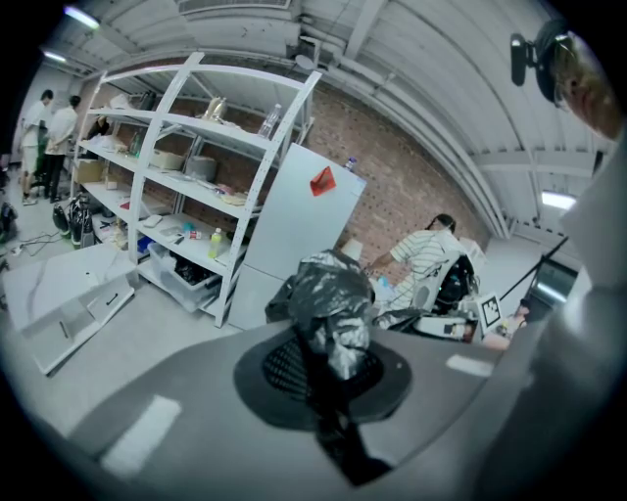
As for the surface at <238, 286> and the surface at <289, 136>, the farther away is the surface at <238, 286>.
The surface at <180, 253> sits 84.8cm from the camera.
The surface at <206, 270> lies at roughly 100.4cm from the camera.
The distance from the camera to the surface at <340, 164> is 143.2cm.
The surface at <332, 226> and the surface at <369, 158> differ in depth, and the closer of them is the surface at <332, 226>.
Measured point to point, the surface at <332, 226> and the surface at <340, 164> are 88.0cm apart.
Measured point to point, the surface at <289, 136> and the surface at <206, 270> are 116.2cm apart.
